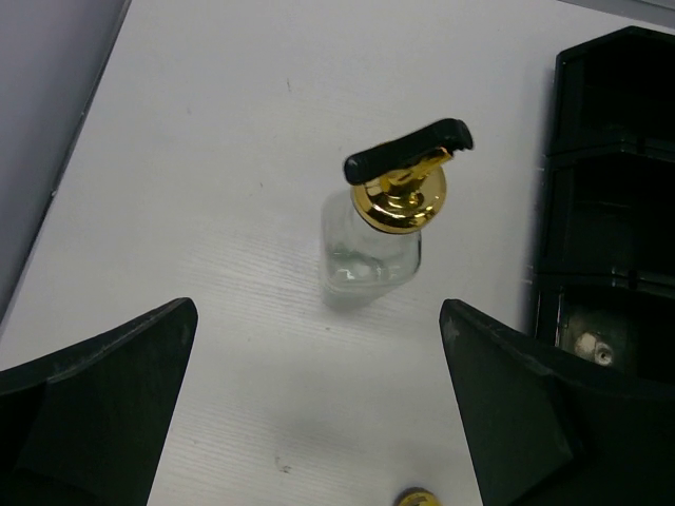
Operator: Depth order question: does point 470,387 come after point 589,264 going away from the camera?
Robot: no
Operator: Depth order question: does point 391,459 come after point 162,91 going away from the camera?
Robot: no
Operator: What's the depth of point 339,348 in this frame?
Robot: Measured from the camera, point 339,348 is 38.8 cm away.
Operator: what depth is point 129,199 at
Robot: Point 129,199 is at a depth of 40.7 cm.
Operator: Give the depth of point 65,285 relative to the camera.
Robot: From where the picture was taken, point 65,285 is about 38.8 cm away.
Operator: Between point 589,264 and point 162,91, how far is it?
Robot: As the crow flies, point 162,91 to point 589,264 is 44.6 cm.
